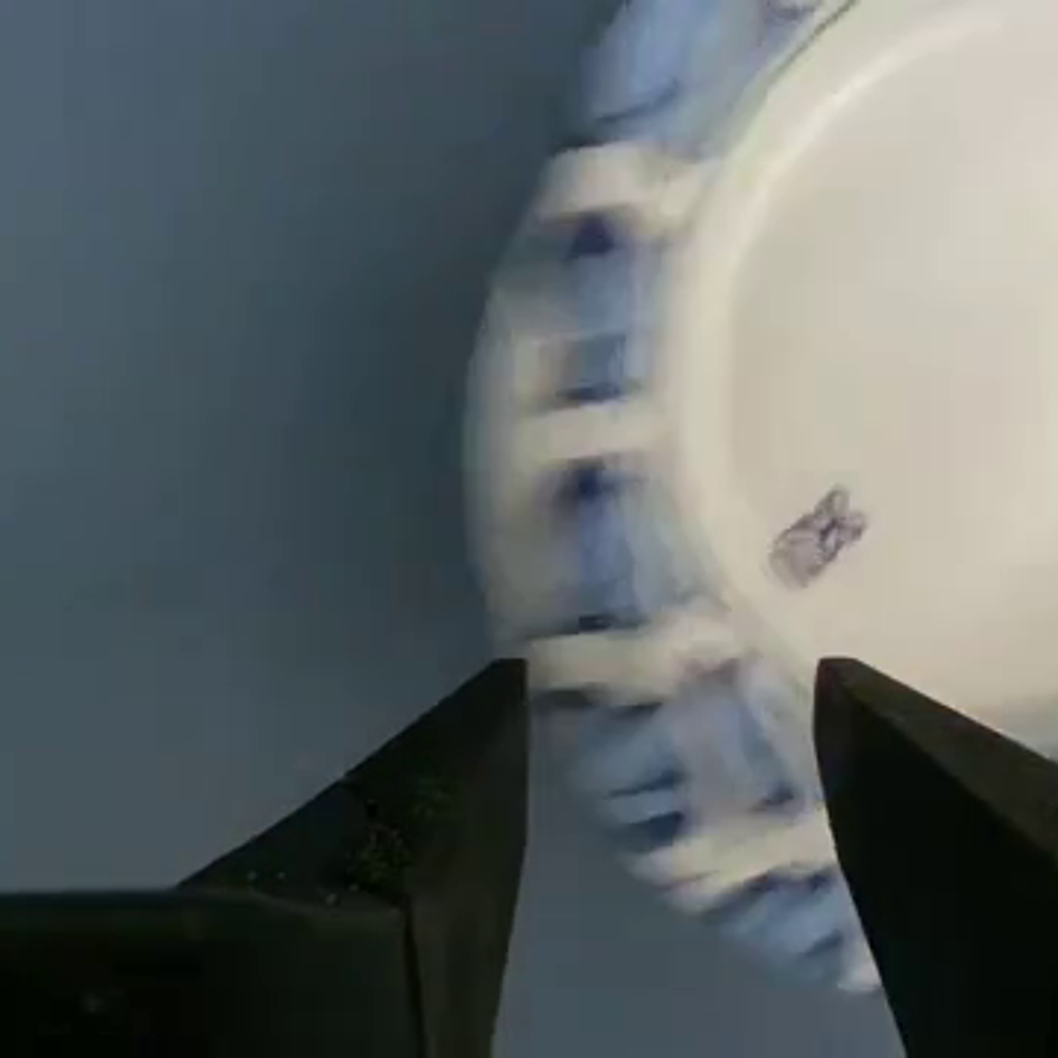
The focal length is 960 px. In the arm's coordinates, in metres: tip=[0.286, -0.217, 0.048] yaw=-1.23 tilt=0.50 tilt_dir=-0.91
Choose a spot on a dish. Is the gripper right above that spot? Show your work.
Dish: pixel (1000, 383)
Spot straight below the gripper: (632, 679)
Offset right in the picture: about 0.056 m
Offset up in the picture: about 0.035 m
Picture right, in the arm's axes = (cos(yaw), sin(yaw)) = (cos(-1.23), sin(-1.23)) = (0.334, -0.942)
Picture up, in the arm's axes = (-sin(yaw), cos(yaw)) = (0.942, 0.334)
Move = offset right * picture right + offset up * picture up = 0.056 * (0.334, -0.942) + 0.035 * (0.942, 0.334) = (0.052, -0.041) m
Goal = tip + move = (0.286, -0.217) + (0.052, -0.041) = (0.338, -0.258) m
Length of the move = sqrt(0.052^2 + (-0.041)^2) = 0.066 m
Lined up (within 0.02 m)? 0.066 >= 0.02, so no
